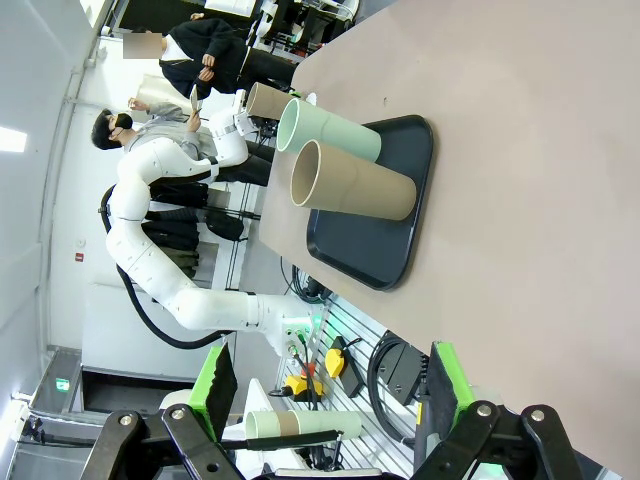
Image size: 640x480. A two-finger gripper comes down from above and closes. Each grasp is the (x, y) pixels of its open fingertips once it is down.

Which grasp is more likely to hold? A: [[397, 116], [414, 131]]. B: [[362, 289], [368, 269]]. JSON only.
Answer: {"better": "B", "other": "slips"}

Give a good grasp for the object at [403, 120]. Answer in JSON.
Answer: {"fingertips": [[404, 140], [407, 106]]}

